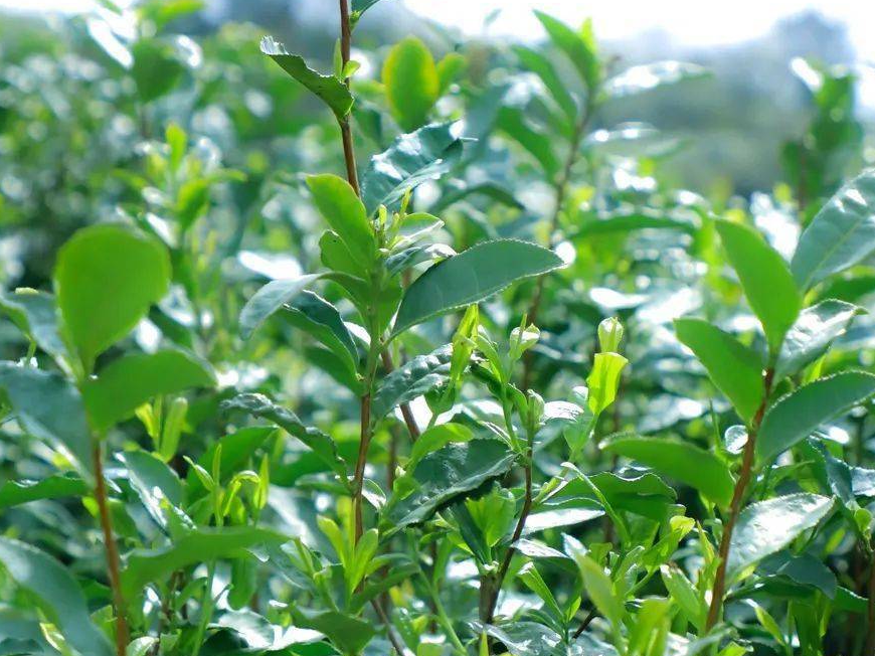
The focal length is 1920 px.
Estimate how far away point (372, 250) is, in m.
0.71
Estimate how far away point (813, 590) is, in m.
0.72
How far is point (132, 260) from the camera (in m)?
0.56
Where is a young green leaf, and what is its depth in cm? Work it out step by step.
Location: (472, 278)
Edge pixels: (399, 308), (551, 251)
Span in the image = √((551 - 399)² + (308 - 251)²) = 162 px
True span ≈ 6.1 cm
Depth = focal length × true span / span in the image = 1920 × 6.1 / 162 = 72.3 cm
